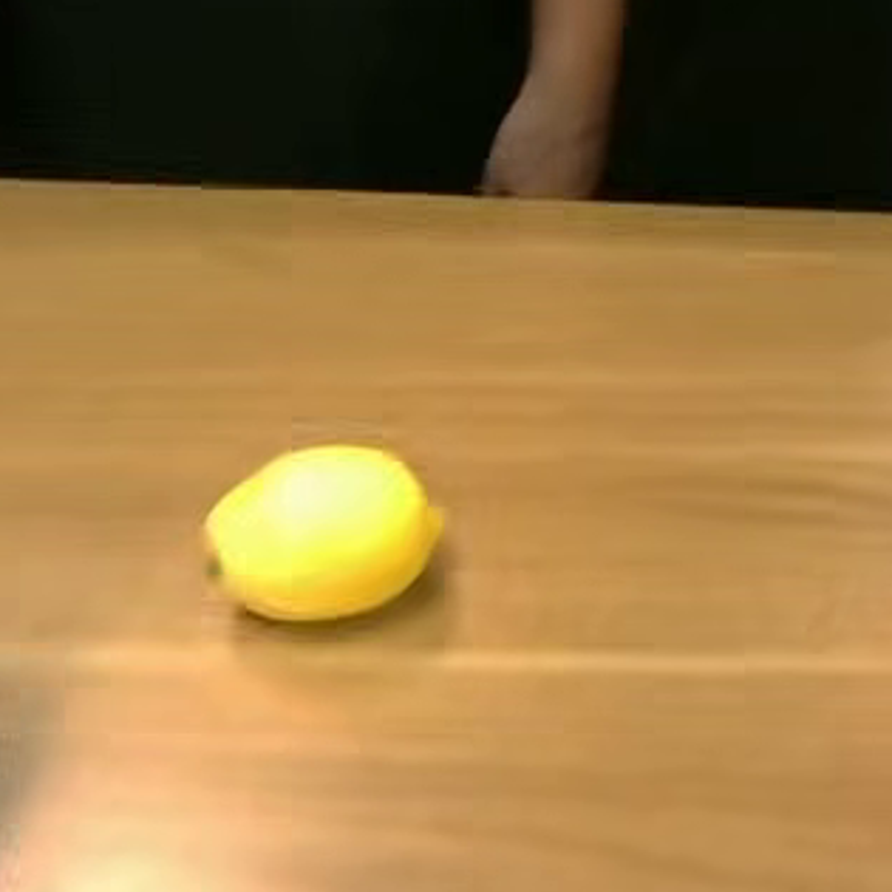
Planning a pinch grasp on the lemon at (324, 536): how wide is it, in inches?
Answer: Approx. 2.4 inches
